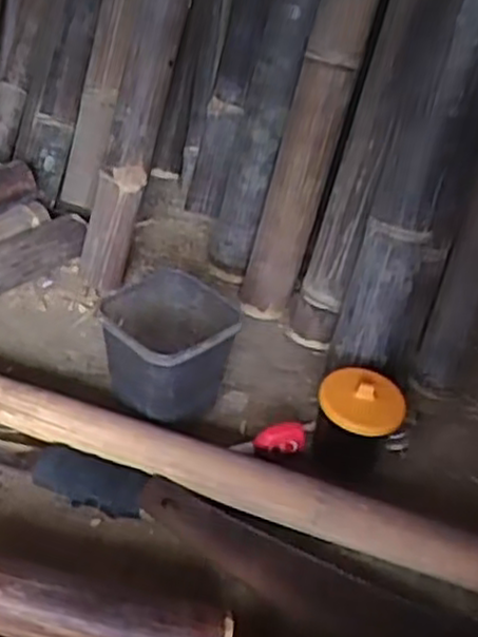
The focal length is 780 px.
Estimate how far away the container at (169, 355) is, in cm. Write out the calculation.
Edges: (169, 267), (169, 423)
True size ≈ 16.1 cm
Apparent size = 423 - 267 = 156 px
Depth = focal length * true size / apparent size = 780 * 16.1 / 156 = 80.5 cm
